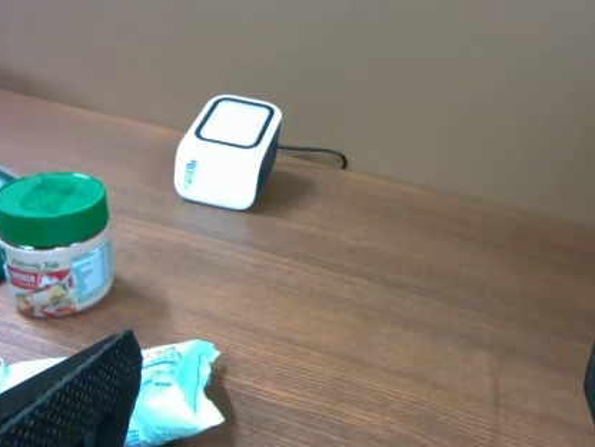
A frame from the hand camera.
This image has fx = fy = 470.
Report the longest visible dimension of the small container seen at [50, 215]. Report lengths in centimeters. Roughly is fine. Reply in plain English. Somewhere around 10cm.
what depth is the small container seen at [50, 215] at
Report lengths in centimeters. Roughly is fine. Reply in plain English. The camera is 29cm from the small container seen at [50, 215].
